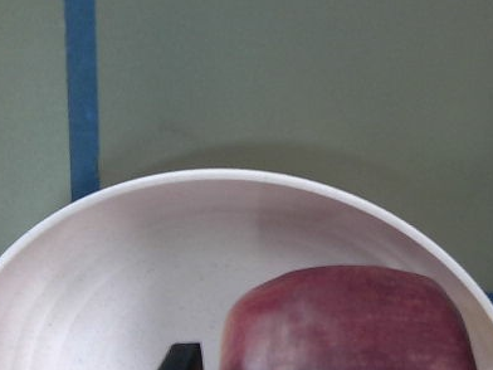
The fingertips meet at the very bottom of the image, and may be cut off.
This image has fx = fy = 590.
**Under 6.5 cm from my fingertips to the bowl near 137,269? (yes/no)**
no

